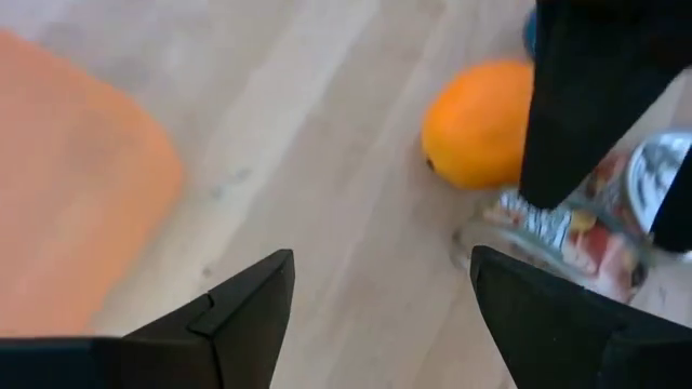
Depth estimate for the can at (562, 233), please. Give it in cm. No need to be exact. around 15 cm
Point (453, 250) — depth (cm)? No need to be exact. around 22 cm
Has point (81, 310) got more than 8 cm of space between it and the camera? yep
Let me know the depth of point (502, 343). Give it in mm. around 89 mm
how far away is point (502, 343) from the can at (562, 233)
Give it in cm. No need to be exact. around 8 cm
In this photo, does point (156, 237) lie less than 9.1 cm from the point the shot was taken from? nope
